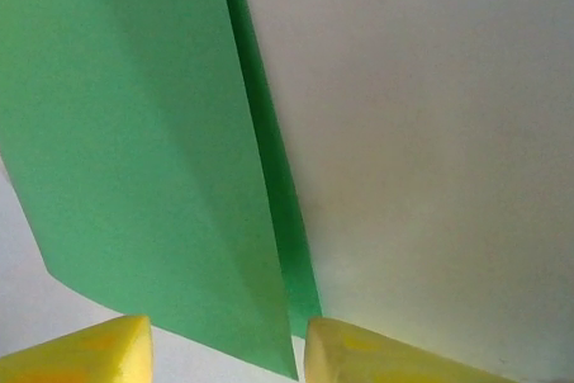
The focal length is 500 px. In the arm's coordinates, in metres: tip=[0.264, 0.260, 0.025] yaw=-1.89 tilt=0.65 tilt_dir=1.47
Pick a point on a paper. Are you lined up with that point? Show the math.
Paper: pixel (110, 110)
Where the gripper would land if it went straight down: (265, 297)
Offset right in the picture ≈ -0.039 m
Offset up in the picture ≈ 0.030 m
Picture right, in the arm's axes = (cos(yaw), sin(yaw)) = (cos(-1.89), sin(-1.89)) = (-0.314, -0.949)
Picture up, in the arm's axes = (-sin(yaw), cos(yaw)) = (0.949, -0.314)
Move = offset right × picture right + offset up × picture up = -0.039 × (-0.314, -0.949) + 0.030 × (0.949, -0.314) = (0.041, 0.028) m
Goal = tip + move = (0.264, 0.260) + (0.041, 0.028) = (0.305, 0.288) m
Distance to move = √(0.041² + 0.028²) = 0.050 m
Lined up (within 0.02 m)? 0.050 ≥ 0.02, so no
